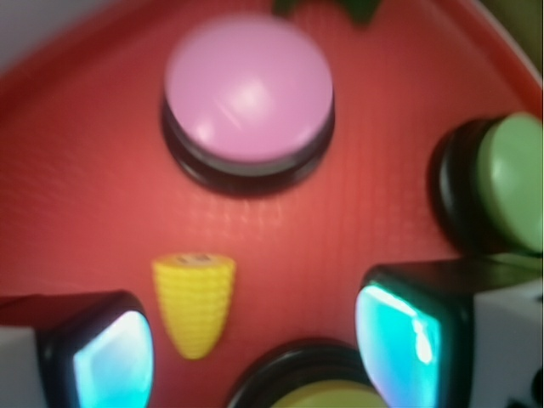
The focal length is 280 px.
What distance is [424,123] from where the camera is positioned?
159mm

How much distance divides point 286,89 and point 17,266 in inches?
5.95

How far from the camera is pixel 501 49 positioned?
170 mm

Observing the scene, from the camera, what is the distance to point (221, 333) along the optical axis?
0.427 ft

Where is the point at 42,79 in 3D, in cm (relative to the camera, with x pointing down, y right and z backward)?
(-7.0, -11.7, -14.1)

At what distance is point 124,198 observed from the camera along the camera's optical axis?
137 millimetres

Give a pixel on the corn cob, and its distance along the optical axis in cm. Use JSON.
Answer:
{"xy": [195, 301], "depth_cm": 11.1}

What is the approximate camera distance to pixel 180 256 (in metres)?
0.130

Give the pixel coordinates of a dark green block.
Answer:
[365, 8]

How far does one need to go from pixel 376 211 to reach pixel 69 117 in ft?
0.558

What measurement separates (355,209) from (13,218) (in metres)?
0.174

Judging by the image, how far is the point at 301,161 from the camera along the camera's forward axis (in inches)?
5.04

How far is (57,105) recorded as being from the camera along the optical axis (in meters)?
0.142

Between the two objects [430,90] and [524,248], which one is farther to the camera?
[430,90]

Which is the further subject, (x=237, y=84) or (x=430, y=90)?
(x=430, y=90)

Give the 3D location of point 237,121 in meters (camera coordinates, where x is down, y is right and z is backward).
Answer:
(-0.035, -0.008, -0.113)

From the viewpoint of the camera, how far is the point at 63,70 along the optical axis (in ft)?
0.472

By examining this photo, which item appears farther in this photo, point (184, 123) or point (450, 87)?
point (450, 87)

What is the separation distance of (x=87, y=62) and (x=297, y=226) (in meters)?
0.146
